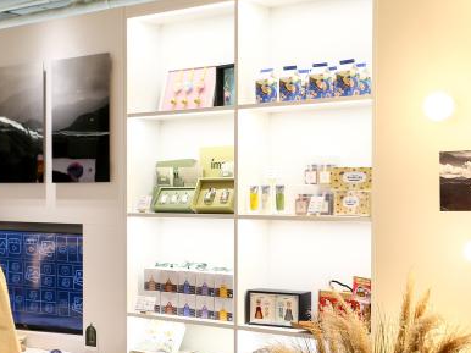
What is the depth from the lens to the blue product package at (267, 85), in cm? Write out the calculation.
Edge pixels: (265, 68), (266, 103)
True size parallel to the image plane ≈ 14.7 cm
Apparent size = √((266 − 265)² + (103 − 68)²) = 35 px
Focal length ≈ 890 px
Distance = focal length × true size ÷ apparent size = 890 × 14.7 ÷ 35 = 373.8 cm
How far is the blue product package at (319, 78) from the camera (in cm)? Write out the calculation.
Edge pixels: (319, 62), (319, 99)
True size parallel to the image plane ≈ 14.7 cm
Apparent size = 99 − 62 = 37 px
Distance = focal length × true size ÷ apparent size = 890 × 14.7 ÷ 37 = 353.6 cm
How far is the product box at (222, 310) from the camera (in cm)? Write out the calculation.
Edge pixels: (223, 298), (223, 321)
True size parallel to the image plane ≈ 10.2 cm
Apparent size = 321 − 298 = 23 px
Distance = focal length × true size ÷ apparent size = 890 × 10.2 ÷ 23 = 394.7 cm
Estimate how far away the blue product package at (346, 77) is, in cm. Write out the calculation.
Edge pixels: (346, 59), (346, 96)
True size parallel to the image plane ≈ 14.8 cm
Apparent size = 96 − 59 = 37 px
Distance = focal length × true size ÷ apparent size = 890 × 14.8 ÷ 37 = 356.0 cm
